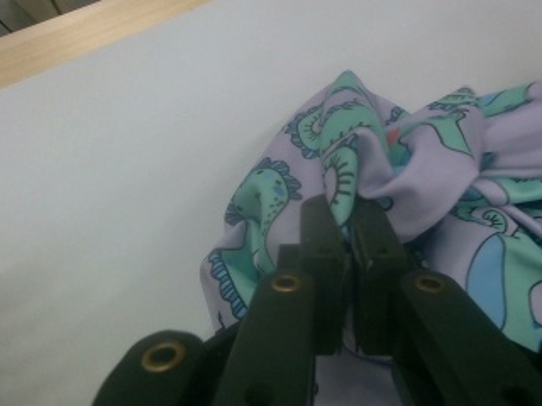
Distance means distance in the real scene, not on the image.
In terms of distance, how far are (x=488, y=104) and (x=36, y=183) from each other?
244 mm

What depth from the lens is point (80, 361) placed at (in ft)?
0.560

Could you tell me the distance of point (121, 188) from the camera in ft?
0.717

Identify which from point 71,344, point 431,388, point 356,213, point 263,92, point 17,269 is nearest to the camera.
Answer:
point 431,388

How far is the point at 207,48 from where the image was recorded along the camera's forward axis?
283 mm

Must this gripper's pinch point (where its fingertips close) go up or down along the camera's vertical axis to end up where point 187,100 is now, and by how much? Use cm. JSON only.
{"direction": "up", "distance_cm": 7.7}

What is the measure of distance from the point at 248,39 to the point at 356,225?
0.786 feet

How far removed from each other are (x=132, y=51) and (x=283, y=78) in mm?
117

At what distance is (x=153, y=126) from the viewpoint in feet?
0.798

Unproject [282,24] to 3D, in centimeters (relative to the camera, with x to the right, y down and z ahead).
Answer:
(1.0, -14.4, 29.6)

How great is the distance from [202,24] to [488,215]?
264 mm

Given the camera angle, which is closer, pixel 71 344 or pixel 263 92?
pixel 71 344

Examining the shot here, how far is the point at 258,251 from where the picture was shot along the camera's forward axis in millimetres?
130

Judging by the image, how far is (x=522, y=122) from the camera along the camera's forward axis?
0.132 meters

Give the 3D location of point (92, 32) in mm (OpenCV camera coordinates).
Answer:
(-154, -148, 331)

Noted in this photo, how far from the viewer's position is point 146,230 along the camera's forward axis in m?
0.203

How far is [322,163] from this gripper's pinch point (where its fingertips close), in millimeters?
23

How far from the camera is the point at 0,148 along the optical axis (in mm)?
239

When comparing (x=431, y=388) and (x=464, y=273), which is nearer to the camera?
(x=431, y=388)

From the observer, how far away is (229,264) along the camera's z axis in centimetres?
13.6

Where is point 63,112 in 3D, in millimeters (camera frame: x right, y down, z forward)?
(-136, -60, 253)

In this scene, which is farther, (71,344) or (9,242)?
(9,242)

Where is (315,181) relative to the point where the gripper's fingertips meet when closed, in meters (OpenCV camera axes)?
(-0.004, -0.015, 0.012)

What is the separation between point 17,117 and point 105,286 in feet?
0.469

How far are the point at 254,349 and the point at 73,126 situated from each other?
237 mm

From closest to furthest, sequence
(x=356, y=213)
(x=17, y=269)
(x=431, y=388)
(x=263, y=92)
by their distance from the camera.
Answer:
(x=431, y=388) < (x=356, y=213) < (x=17, y=269) < (x=263, y=92)

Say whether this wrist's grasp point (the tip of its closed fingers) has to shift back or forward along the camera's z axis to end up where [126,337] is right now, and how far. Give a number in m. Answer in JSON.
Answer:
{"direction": "forward", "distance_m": 0.062}
